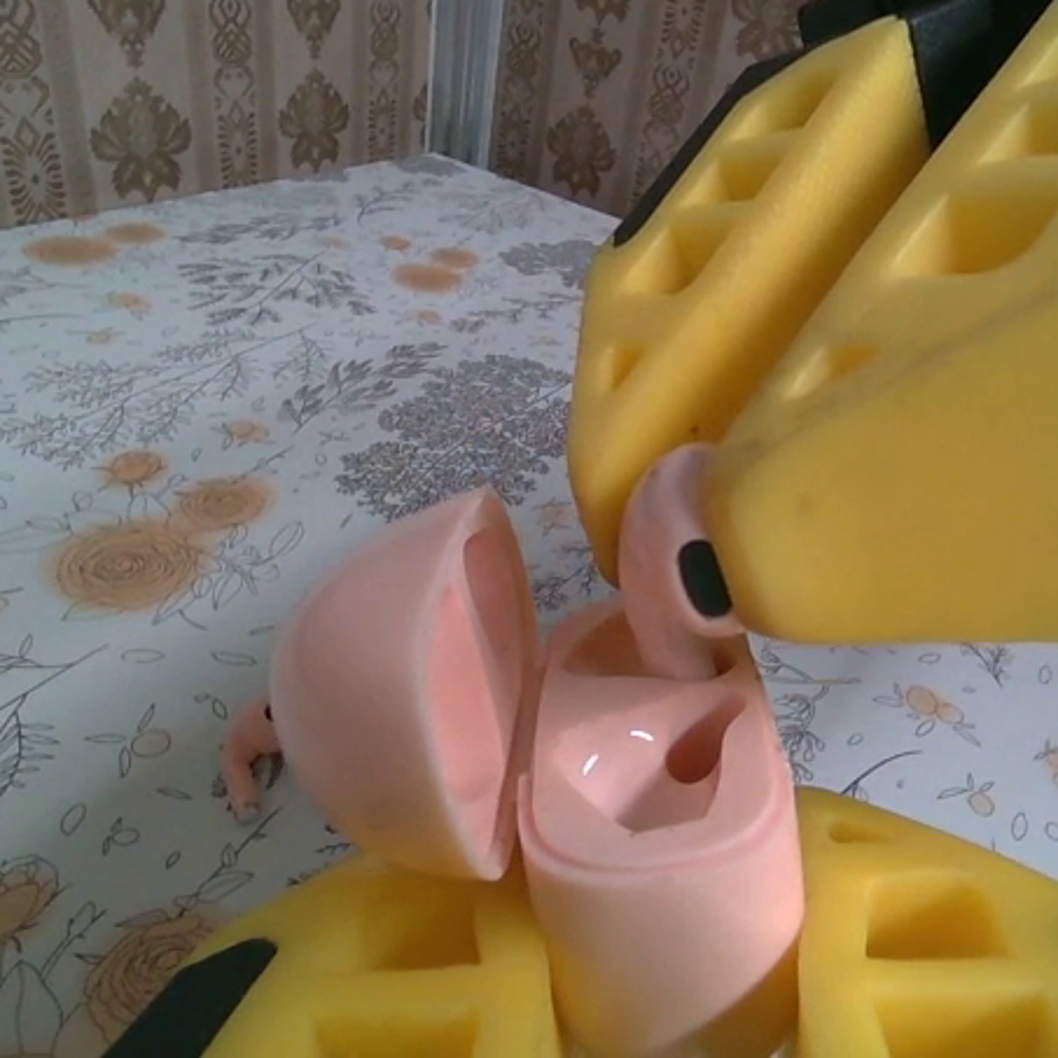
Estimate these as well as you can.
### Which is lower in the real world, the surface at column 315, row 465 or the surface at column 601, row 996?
surface at column 315, row 465

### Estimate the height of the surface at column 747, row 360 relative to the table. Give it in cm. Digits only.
17.4

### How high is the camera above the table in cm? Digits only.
20.9

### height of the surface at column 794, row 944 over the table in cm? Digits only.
15.1

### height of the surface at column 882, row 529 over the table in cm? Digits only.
17.6

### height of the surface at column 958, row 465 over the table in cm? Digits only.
18.1

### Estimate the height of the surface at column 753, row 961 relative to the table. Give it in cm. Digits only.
15.2

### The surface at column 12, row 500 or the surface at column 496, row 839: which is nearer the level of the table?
surface at column 12, row 500

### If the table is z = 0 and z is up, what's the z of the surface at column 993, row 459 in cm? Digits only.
18.2

